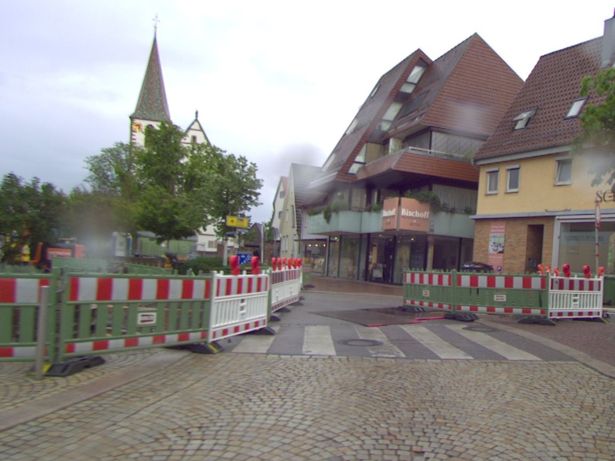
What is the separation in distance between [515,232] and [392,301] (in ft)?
31.4

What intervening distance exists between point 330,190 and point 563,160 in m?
18.3

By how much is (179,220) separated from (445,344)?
962 inches

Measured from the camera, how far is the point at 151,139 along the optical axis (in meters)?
49.7

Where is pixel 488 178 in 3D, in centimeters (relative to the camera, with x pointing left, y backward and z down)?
(-880, -2596, -244)

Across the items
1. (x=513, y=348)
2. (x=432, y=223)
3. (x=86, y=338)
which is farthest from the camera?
(x=432, y=223)

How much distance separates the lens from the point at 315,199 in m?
44.2

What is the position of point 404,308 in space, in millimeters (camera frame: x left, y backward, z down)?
(-2597, -14348, 1994)

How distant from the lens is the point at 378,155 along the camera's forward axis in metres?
35.2

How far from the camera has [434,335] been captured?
964 centimetres

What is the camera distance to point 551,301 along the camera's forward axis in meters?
11.8

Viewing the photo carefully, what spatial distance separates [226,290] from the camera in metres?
8.29

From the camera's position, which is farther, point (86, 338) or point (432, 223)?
point (432, 223)

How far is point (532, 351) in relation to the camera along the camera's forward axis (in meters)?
7.83

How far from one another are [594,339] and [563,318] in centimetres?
328

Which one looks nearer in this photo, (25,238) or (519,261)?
(25,238)

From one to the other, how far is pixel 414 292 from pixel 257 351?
7.26 metres

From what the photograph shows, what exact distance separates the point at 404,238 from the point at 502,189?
9.74m

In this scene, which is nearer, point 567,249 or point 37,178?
point 37,178

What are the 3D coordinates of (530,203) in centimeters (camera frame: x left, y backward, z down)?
(-990, -2345, -116)

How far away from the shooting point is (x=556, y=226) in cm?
2212

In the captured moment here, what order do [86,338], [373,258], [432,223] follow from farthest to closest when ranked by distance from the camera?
[373,258] → [432,223] → [86,338]

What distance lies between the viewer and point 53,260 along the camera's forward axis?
1840 cm
